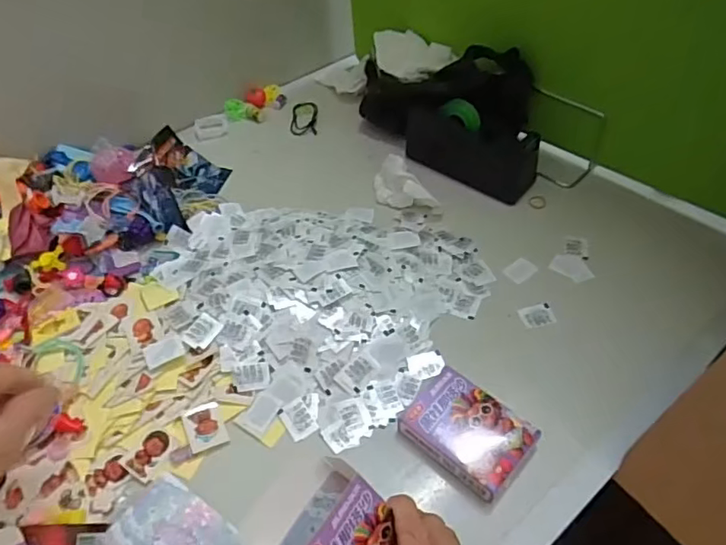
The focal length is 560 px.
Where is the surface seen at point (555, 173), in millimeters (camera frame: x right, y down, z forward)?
(234, -120, 681)

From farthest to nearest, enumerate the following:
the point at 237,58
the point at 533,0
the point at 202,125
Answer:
the point at 237,58, the point at 202,125, the point at 533,0

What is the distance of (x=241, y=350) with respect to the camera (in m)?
0.493

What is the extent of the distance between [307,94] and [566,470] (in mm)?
564

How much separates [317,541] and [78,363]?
279 mm

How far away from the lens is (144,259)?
1.896 ft

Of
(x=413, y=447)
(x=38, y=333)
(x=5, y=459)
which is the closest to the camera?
(x=5, y=459)

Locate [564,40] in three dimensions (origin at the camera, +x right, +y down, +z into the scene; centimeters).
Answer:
(23.0, -26.5, 64.1)

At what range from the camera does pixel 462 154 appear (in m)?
0.631

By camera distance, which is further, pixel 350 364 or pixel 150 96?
pixel 150 96

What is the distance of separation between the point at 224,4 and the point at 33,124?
30.1cm

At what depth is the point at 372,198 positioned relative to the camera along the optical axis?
25.20 inches

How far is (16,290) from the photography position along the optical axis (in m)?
0.551

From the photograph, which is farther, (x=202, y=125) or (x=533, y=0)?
(x=202, y=125)

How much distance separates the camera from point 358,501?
0.340 m

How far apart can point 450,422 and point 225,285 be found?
0.239m

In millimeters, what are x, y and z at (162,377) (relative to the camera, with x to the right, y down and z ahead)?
(-170, 89, 475)

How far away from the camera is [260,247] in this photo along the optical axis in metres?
0.560

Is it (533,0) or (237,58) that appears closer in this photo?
(533,0)

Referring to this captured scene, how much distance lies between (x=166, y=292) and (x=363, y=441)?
233 mm

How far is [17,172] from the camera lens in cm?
58.8

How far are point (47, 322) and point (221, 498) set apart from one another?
236 mm

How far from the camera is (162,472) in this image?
1.428ft
